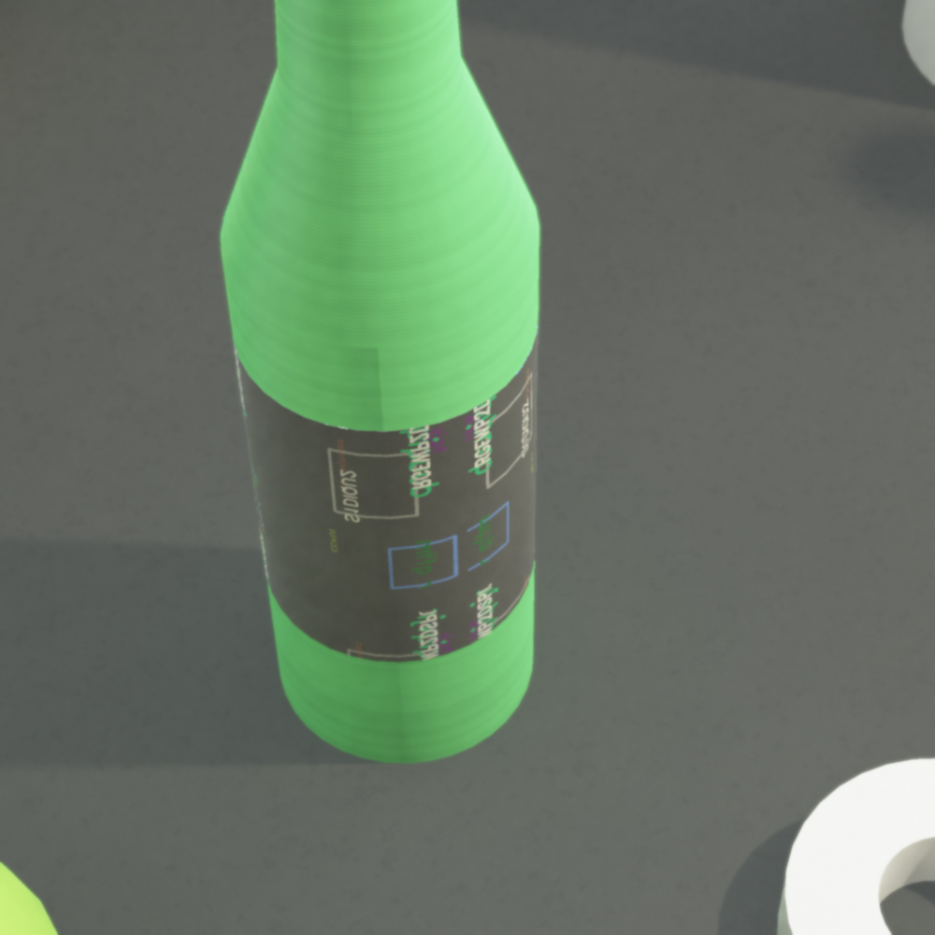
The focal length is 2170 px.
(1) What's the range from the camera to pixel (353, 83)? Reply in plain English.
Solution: Around 0.362 m.
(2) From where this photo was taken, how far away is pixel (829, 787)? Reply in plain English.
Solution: Somewhere near 0.490 m.
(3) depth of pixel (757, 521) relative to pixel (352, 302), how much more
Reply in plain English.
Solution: By about 0.154 m.
